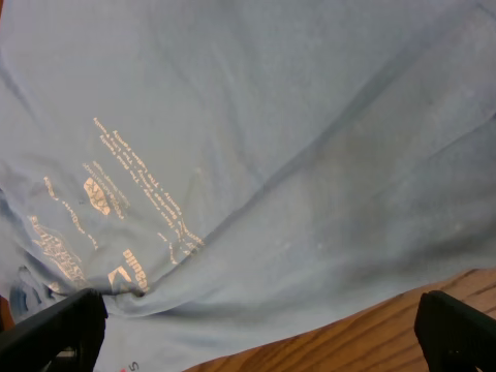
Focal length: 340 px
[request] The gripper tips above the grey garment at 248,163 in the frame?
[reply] no
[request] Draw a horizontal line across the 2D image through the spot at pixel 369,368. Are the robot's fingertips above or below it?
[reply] above
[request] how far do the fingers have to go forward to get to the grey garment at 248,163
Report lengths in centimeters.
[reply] 13.6 cm
